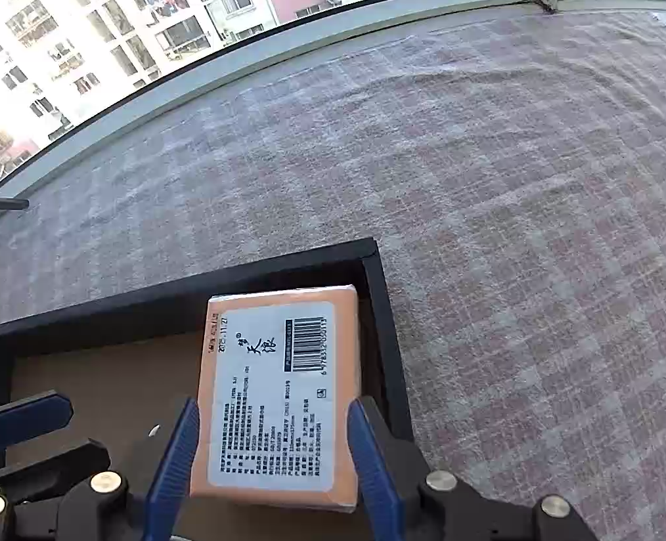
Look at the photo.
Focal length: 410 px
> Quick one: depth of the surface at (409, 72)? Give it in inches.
14.3 in
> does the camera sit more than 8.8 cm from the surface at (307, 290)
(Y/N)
Y
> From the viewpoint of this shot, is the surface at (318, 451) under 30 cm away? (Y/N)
Y
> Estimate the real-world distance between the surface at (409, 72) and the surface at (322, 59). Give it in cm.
10.0 cm
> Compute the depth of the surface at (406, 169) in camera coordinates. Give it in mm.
304 mm
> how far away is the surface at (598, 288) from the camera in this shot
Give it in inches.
9.1 in
